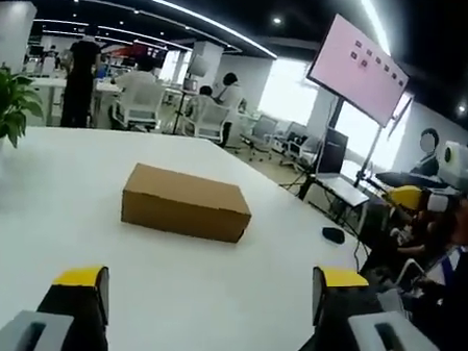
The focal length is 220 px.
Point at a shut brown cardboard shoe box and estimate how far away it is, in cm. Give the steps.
Position in the image: (186, 201)
Edge pixels: (123, 190), (250, 219)
Size in the image = sqrt((250 - 123)^2 + (219 - 190)^2) = 130 px
Actual size ≈ 29.4 cm
Depth = focal length * actual size / size in the image = 220 * 29.4 / 130 = 49.8 cm
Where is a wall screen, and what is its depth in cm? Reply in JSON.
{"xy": [359, 69], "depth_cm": 74.6}
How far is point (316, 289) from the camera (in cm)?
9.3
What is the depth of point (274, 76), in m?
5.229
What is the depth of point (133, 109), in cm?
238.4
